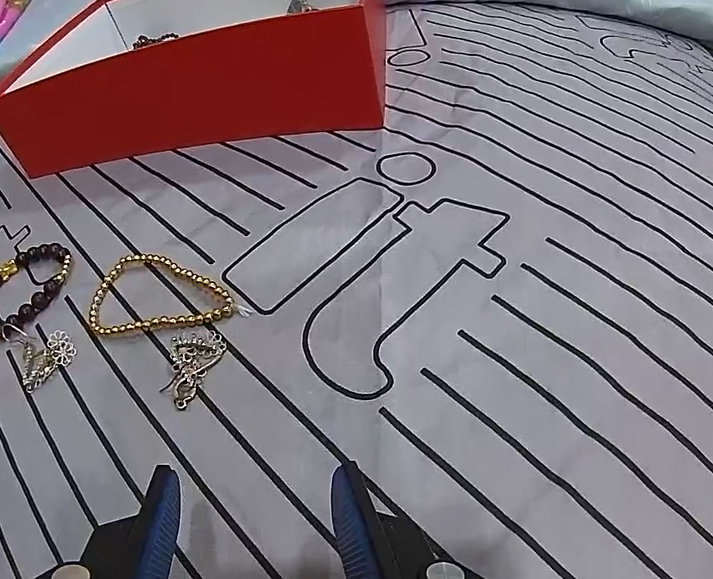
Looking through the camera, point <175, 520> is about 103 mm away.
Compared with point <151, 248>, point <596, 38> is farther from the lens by 86 mm.
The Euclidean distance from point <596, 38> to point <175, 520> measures 369 mm.
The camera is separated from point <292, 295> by 182 mm.
